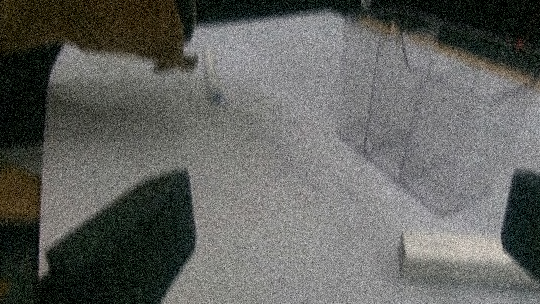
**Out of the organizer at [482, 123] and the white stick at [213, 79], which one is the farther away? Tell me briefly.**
The white stick is more distant.

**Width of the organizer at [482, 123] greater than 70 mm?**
Yes.

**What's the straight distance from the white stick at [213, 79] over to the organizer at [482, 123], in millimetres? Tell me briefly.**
It comes to 292 mm.

